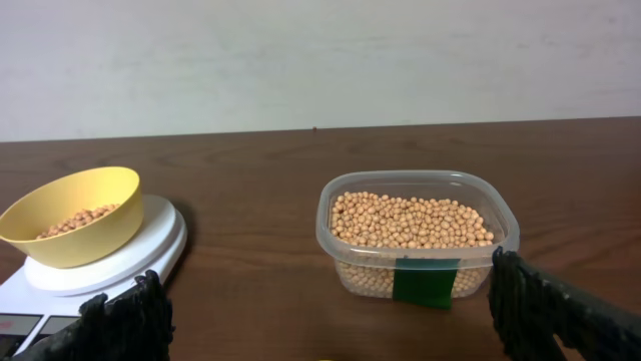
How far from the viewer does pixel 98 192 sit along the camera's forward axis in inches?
14.05

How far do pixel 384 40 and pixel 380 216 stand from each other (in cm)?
34.9

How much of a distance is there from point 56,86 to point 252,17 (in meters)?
0.41

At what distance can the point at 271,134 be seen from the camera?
2.017 ft

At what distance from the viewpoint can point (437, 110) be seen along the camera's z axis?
585 millimetres

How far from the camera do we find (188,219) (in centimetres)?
41.0

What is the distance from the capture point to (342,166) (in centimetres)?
49.6

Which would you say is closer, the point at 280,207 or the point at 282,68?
the point at 280,207

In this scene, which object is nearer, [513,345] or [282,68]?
[513,345]

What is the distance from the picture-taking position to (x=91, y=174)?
355 millimetres

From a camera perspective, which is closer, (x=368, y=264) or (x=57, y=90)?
(x=368, y=264)

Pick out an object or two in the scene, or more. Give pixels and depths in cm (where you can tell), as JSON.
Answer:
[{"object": "clear tub", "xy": [418, 238]}, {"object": "bowl", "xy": [75, 215], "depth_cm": 34.6}]

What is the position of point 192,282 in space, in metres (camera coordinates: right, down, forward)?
(-0.123, 0.102, 0.321)

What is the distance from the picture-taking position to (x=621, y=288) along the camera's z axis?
0.924 feet

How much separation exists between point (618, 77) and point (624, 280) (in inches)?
16.62

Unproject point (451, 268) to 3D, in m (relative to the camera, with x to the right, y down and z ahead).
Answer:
(0.095, 0.064, 0.231)

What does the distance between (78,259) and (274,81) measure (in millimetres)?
405

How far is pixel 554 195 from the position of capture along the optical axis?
15.67 inches
